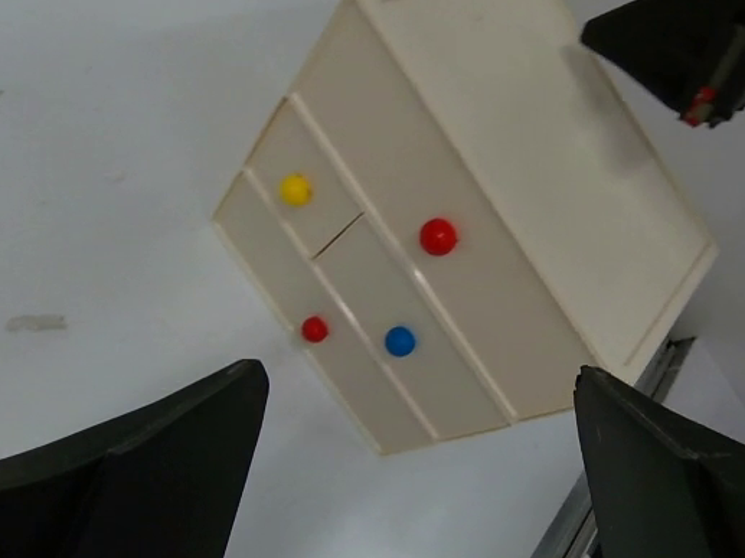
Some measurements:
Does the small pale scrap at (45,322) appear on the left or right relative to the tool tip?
Left for the small pale scrap at (45,322).
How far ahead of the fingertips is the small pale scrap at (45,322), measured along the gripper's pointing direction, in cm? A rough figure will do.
13 cm forward.
